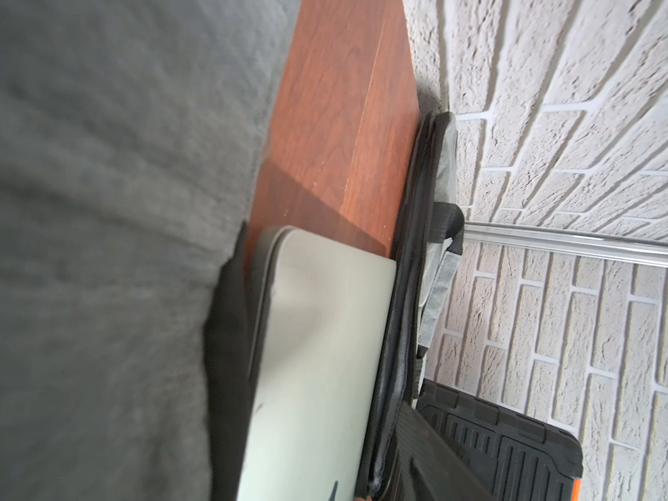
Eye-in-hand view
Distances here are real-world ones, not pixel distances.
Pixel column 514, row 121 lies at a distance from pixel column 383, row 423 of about 35.5 centimetres.
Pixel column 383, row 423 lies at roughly 27.3 centimetres from the camera.
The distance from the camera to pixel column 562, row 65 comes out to 27.1 centimetres.
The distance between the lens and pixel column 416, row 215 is 28.5 centimetres.
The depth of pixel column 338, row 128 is 14.2 centimetres.
